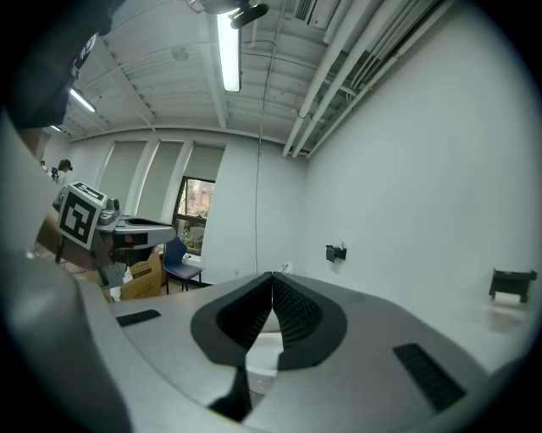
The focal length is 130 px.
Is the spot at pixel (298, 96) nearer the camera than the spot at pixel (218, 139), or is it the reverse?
spot at pixel (298, 96)

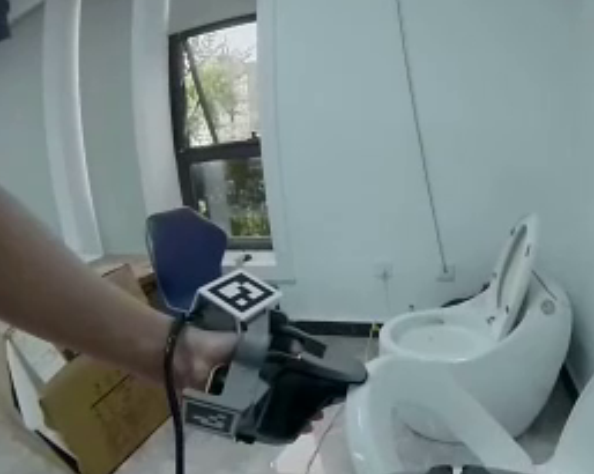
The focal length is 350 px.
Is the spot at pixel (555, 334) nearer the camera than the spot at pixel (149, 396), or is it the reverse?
spot at pixel (555, 334)

